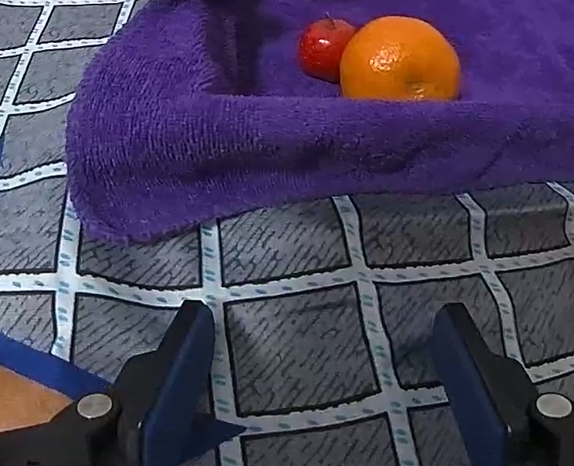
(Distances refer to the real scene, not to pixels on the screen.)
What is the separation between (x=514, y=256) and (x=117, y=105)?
129mm

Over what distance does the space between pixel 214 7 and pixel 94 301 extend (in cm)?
10.4

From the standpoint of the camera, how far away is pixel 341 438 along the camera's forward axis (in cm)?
10.9

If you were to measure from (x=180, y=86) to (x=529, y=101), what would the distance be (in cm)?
15.3

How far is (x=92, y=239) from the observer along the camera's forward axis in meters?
0.126

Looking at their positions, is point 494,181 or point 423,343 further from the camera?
point 494,181

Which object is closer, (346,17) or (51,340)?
(51,340)

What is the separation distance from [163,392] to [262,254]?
6.1 centimetres

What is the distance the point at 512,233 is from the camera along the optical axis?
5.84 inches

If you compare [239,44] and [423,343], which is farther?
[239,44]

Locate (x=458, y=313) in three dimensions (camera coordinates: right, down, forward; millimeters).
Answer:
(40, 19, 106)

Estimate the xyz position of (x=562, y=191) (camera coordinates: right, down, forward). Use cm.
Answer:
(10.2, -1.4, 15.8)

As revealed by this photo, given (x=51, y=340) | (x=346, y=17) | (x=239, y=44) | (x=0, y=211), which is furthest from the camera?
(x=346, y=17)

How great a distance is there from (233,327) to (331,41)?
0.356ft

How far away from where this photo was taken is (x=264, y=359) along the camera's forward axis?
12.1 cm

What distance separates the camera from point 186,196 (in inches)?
5.16

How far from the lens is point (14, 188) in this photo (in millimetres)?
135

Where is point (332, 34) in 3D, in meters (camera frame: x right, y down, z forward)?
(0.016, -0.073, 0.167)

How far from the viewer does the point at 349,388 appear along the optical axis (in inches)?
4.60

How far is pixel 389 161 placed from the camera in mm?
139

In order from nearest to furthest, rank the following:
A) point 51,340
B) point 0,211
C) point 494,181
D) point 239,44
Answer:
point 51,340 < point 0,211 < point 494,181 < point 239,44

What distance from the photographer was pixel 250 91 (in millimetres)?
169

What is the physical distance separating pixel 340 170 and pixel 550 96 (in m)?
0.125
